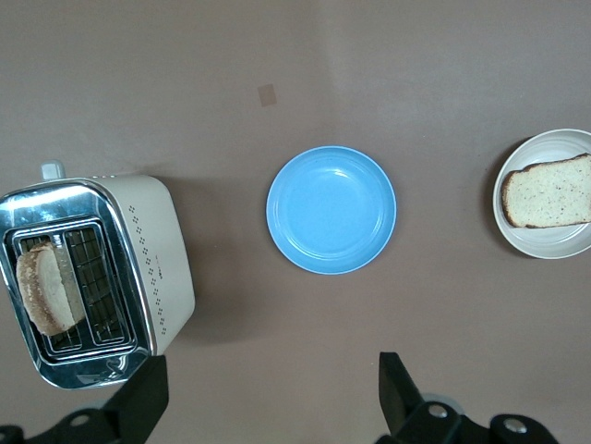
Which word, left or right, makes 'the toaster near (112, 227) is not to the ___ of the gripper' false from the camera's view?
left
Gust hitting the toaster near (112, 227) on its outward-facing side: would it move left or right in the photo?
right
